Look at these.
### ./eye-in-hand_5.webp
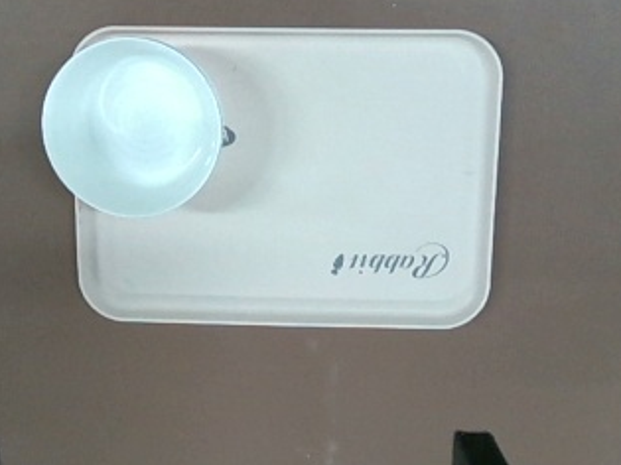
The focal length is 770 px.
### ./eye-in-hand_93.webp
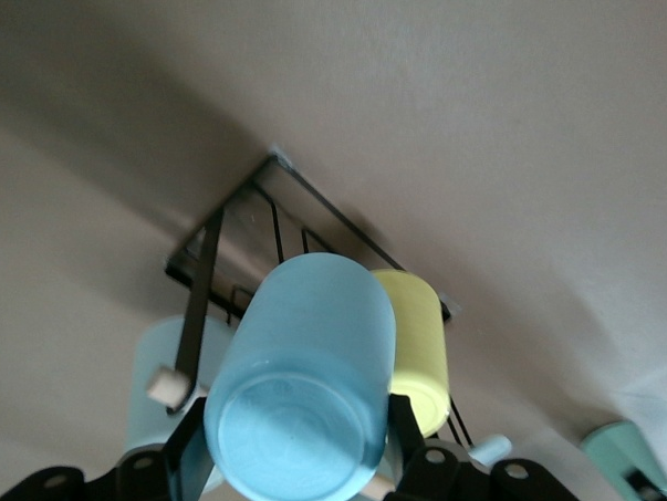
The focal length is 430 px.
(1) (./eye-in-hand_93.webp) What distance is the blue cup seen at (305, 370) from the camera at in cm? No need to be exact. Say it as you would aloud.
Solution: Twelve centimetres.
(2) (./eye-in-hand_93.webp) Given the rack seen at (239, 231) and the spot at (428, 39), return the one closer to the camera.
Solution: The spot at (428, 39).
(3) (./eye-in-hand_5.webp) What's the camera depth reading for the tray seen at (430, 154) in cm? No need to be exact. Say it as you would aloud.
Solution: Fifty-six centimetres.
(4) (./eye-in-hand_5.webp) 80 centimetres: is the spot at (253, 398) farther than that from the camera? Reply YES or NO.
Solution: NO.
